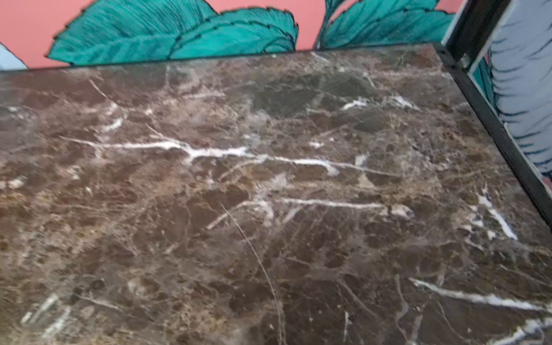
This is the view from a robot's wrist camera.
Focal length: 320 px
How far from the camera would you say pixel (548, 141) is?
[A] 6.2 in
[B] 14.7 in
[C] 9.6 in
B

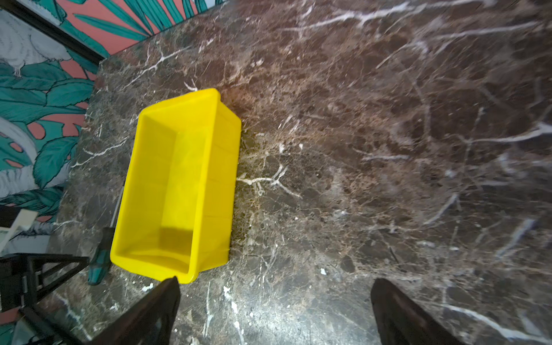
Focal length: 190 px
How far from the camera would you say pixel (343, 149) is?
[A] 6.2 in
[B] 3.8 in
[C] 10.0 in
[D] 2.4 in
C

